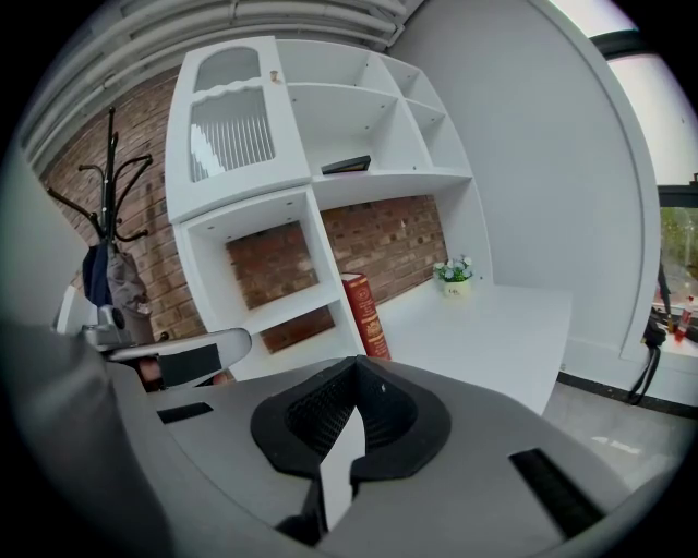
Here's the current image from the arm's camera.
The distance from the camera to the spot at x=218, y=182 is 23 centimetres.
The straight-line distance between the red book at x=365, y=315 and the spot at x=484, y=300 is 53 centimetres.
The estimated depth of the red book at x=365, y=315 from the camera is 39 centimetres.
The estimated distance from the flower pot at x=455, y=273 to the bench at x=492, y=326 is 27 centimetres.
